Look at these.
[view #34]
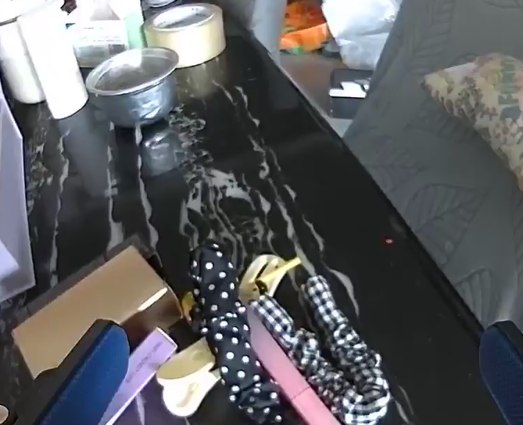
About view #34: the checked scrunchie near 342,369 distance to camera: 21.9 cm
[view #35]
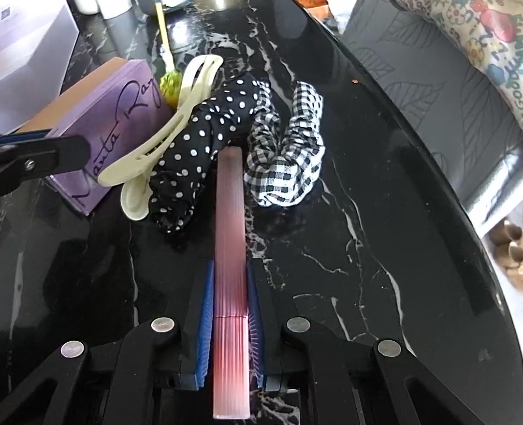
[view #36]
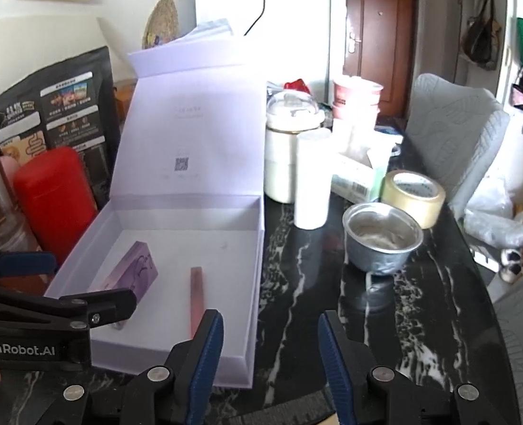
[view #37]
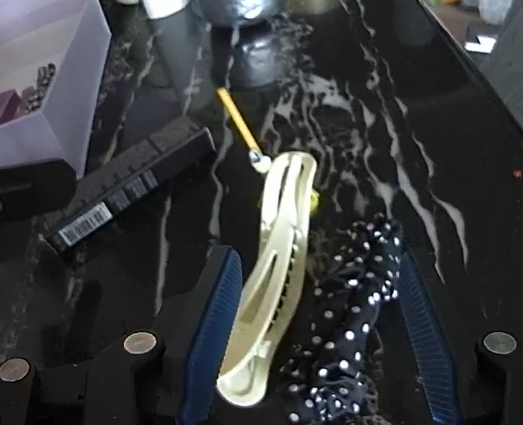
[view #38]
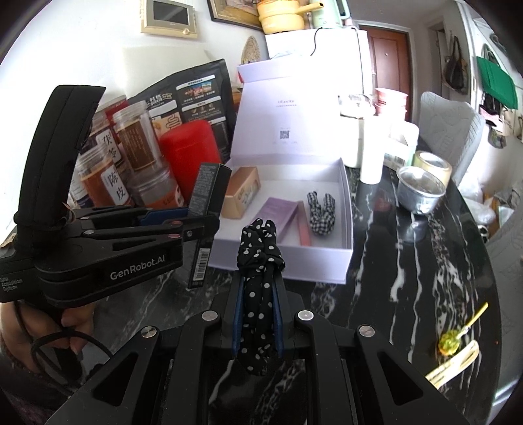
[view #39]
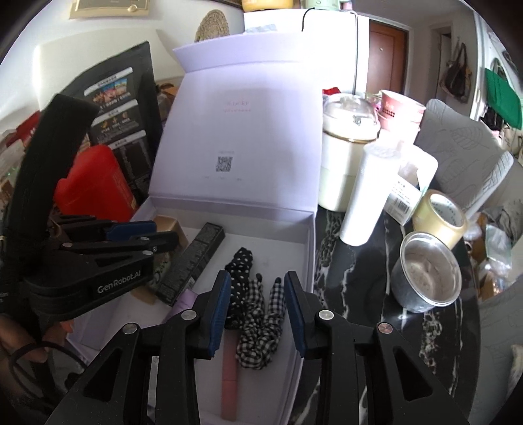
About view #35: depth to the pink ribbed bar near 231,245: 12.6 cm
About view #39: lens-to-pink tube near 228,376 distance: 14.1 cm
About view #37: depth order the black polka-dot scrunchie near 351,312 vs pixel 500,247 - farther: pixel 500,247
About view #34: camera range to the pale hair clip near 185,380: 20.4 cm
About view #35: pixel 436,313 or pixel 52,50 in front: pixel 436,313
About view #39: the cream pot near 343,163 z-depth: 22.1 cm
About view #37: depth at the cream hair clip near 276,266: 18.6 cm
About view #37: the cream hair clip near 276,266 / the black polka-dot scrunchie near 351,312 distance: 4.0 cm
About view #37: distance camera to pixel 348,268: 17.0 cm
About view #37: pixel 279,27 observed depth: 36.2 cm
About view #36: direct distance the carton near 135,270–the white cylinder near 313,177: 23.9 cm
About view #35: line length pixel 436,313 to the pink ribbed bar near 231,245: 10.4 cm
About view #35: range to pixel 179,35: 27.1 cm
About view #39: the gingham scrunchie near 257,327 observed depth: 16.5 cm
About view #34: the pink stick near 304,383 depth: 21.1 cm
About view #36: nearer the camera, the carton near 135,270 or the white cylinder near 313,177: the carton
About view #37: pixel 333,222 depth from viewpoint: 21.9 cm
